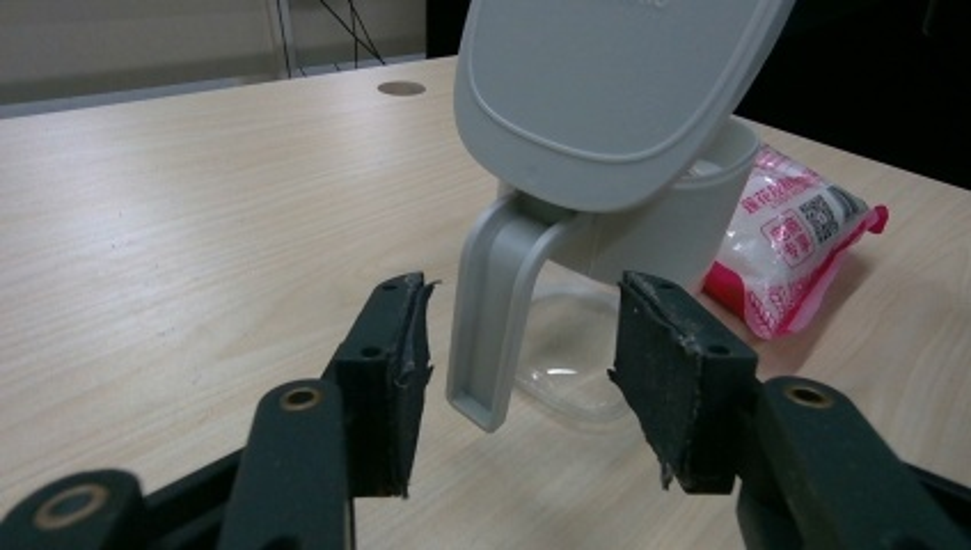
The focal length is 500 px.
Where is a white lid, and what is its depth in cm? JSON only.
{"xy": [601, 83], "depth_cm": 10.9}
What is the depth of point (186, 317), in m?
0.224
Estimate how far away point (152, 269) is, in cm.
25.0
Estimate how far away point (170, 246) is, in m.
0.266
